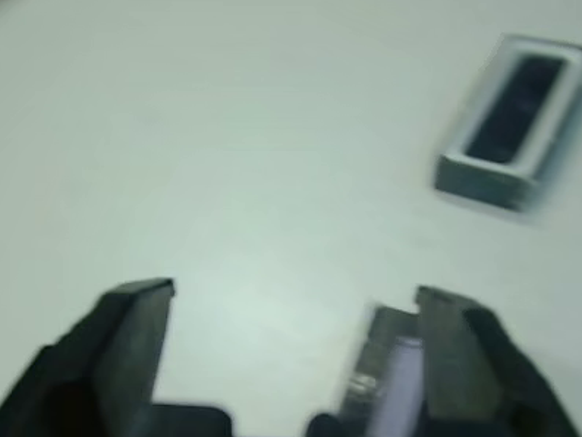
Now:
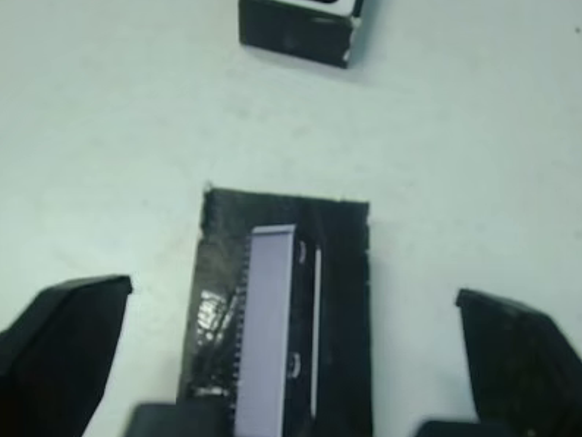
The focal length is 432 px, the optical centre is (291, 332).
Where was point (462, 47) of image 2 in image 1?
out of view
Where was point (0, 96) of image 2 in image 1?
[252, 213]
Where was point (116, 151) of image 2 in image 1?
[320, 261]
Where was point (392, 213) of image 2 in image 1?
[539, 343]
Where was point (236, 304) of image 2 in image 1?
[385, 398]
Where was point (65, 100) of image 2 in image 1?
[292, 220]
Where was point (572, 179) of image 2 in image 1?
out of view
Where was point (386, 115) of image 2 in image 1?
[551, 255]
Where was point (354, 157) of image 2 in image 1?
[512, 289]
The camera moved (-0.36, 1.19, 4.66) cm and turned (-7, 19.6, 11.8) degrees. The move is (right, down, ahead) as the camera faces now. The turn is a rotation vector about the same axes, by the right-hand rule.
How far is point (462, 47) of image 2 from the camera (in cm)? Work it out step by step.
In image 1: out of view, so can't triangulate
Depth ≈ 20.4 cm
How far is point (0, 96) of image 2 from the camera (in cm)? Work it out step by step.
In image 1: (252, 213)
Lens distortion: small
With the camera's turn undone = (252, 213) rotated by (7, -19.6, -11.8) degrees = (52, 166)
Parallax in y = 166 - 96 = 70 px
Pixels from centre = 166 - 332 = -166 px
Depth = (focal length × move down - pixels from centre × move ahead) / parallax = (432 × 1.19 - (-166) × 4.66) / 70 = (514.08 - (-773.56)) / 70 = 1287.64 / 70 = 18.4 cm
